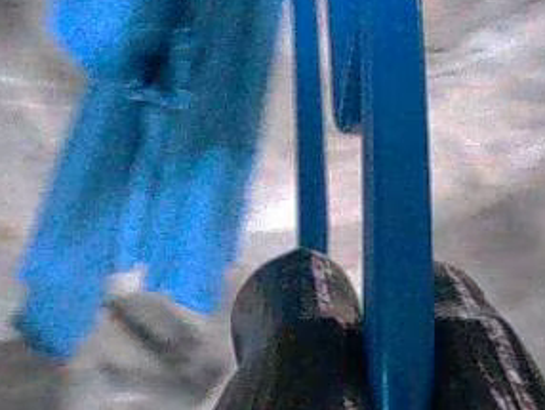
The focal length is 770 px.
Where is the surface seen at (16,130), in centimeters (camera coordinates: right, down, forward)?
(-27.7, -7.8, 86.3)

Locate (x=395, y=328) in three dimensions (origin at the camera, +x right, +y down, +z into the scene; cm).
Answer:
(1.1, 1.1, 6.7)

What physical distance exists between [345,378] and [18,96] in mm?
873

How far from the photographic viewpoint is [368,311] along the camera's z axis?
70 mm

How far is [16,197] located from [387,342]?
817 mm

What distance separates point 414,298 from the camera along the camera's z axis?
0.226 feet

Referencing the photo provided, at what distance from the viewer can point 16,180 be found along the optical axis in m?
0.841

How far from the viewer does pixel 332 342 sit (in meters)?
0.069

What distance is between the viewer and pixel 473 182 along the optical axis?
0.971 meters

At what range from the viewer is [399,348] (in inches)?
2.63

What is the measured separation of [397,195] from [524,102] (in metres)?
1.025

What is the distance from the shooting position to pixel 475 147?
39.00 inches

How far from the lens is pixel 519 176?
987 millimetres
